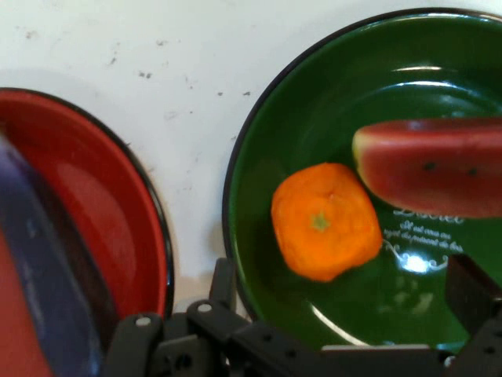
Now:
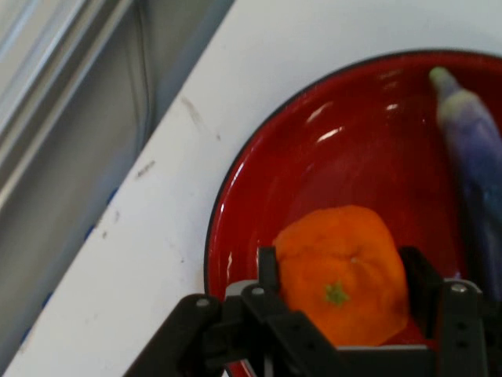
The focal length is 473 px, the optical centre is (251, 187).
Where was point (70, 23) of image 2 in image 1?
out of view
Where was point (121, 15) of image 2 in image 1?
out of view
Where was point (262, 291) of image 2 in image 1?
on the gripper
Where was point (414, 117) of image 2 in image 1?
out of view
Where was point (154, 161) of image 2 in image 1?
out of view
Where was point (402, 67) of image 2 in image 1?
out of view
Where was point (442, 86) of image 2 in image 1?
out of view
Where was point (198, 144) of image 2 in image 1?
out of view
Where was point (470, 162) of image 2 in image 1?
out of view
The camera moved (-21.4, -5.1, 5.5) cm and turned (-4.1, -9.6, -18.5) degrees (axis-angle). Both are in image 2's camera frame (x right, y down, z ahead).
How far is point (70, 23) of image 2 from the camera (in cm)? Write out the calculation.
Match in image 1: out of view, so can't triangulate
Depth ~ 41.2 cm
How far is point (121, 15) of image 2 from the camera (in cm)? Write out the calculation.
Match in image 1: out of view, so can't triangulate
Depth ~ 45.9 cm
